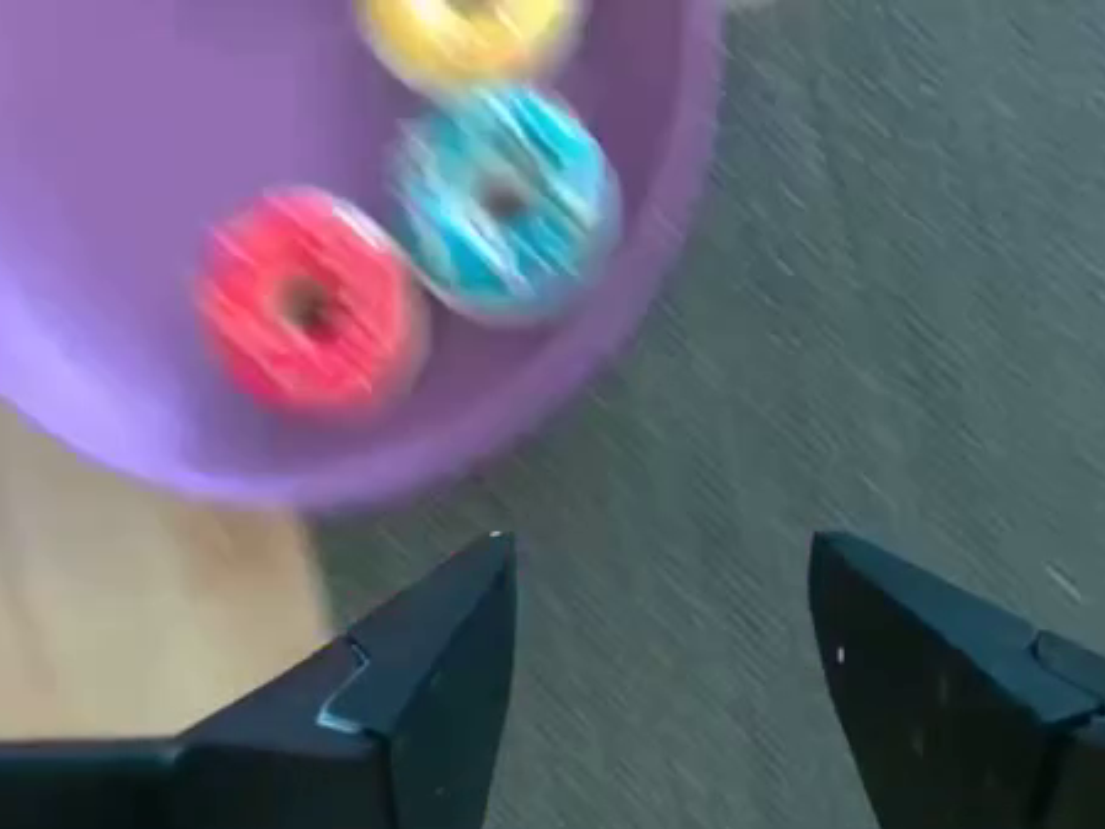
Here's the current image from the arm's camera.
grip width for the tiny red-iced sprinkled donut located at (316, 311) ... 0.045 m
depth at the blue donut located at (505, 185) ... 0.173 m
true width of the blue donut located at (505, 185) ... 0.047 m
